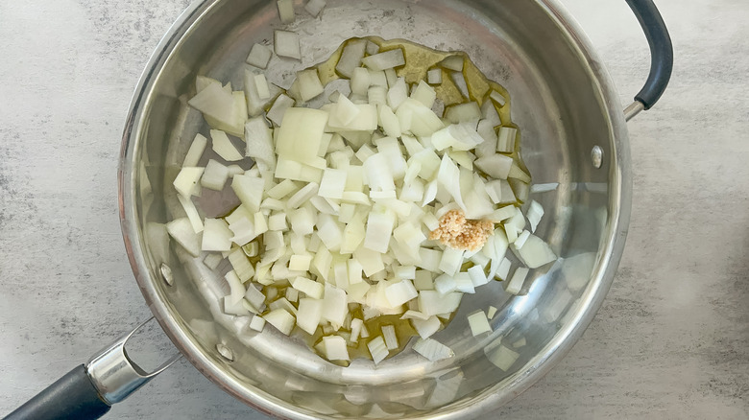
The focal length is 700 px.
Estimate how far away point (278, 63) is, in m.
0.40
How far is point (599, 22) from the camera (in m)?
0.40
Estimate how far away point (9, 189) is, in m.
0.39
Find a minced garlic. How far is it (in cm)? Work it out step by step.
Position in the image: (462, 231)
Edge pixels: (434, 229), (493, 232)
Apparent span = √((493 - 434)² + (232 - 229)²) = 59 px
Physical span ≈ 3.2 cm
Distance from the camera = focal length × physical span / apparent span = 700 × 3.2 / 59 = 38.0 cm
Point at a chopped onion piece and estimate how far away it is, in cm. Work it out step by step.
Position in the image: (379, 229)
Edge pixels: (374, 250), (383, 207)
Apparent span = √((383 - 374)² + (250 - 207)²) = 44 px
Physical span ≈ 2.3 cm
Distance from the camera = focal length × physical span / apparent span = 700 × 2.3 / 44 = 36.6 cm
